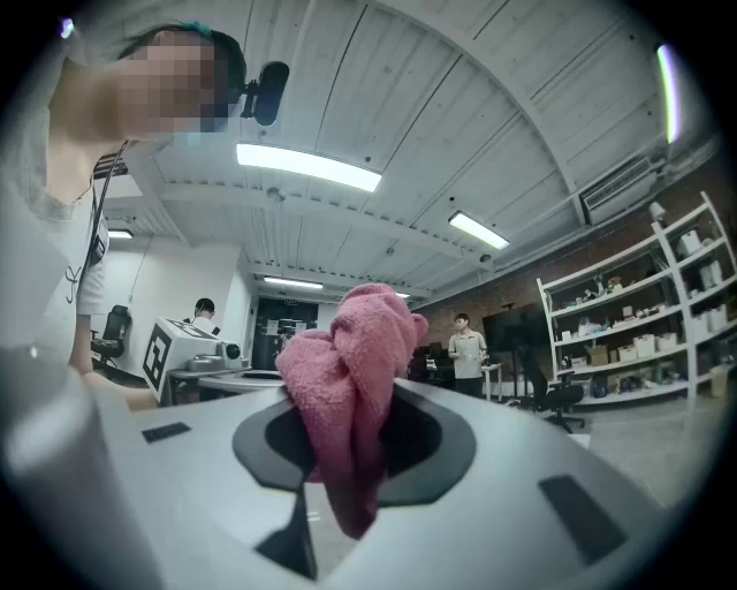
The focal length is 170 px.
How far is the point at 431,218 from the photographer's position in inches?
92.70

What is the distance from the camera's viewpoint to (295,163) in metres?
1.16

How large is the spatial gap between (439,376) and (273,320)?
4582 millimetres

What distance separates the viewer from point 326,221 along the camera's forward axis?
245.7cm

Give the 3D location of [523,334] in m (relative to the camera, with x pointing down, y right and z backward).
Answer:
(0.714, 2.785, -2.373)

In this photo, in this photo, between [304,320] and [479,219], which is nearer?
[479,219]

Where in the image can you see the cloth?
(347, 370)

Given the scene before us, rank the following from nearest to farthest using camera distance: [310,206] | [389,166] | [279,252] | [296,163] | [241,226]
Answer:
[296,163] < [389,166] < [310,206] < [241,226] < [279,252]

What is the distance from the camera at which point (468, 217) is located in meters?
1.77

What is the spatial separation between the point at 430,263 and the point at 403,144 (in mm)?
2612

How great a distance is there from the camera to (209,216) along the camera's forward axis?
6.646 feet

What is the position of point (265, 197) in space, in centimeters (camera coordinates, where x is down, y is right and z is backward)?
(-116.8, -119.1, -179.4)

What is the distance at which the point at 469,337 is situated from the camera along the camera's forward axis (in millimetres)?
2181

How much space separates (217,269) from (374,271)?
318.7 centimetres

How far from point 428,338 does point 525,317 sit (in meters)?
2.95

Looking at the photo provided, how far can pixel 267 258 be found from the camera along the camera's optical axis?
3363 mm

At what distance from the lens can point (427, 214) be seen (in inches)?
89.89
